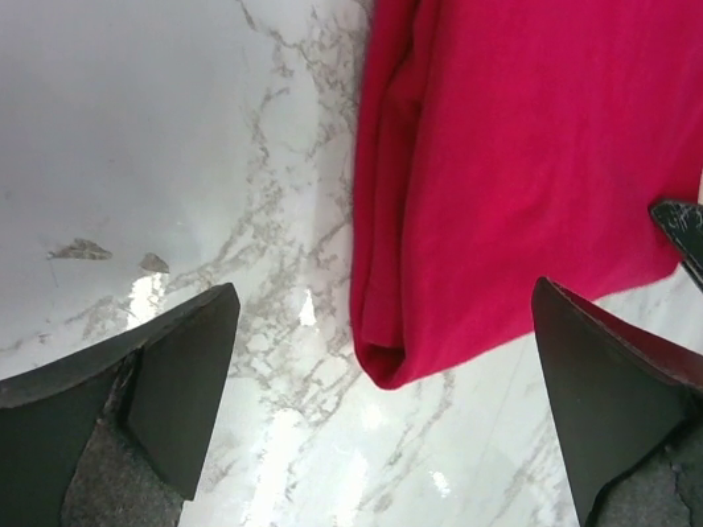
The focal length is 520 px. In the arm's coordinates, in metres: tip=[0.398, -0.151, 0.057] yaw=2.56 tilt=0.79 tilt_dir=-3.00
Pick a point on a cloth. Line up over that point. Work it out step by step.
Cloth: at (549, 58)
Going straight down, the gripper lands at: (304, 244)
Error right in the picture ≈ 0.094 m
Error up in the picture ≈ 0.061 m
Picture right, in the arm's axes = (cos(yaw), sin(yaw)) = (cos(2.56), sin(2.56)) = (-0.836, 0.549)
Picture up, in the arm's axes = (-sin(yaw), cos(yaw)) = (-0.549, -0.836)
Move = error right · picture right + error up · picture up = 0.094 · (-0.836, 0.549) + 0.061 · (-0.549, -0.836) = (-0.112, 0.001) m
New position = tip + move = (0.398, -0.151) + (-0.112, 0.001) = (0.286, -0.150) m
Length of the move = √((-0.112)² + 0.001²) = 0.112 m
Lined up before the move (within 0.02 m)? 0.112 ≥ 0.02, so no
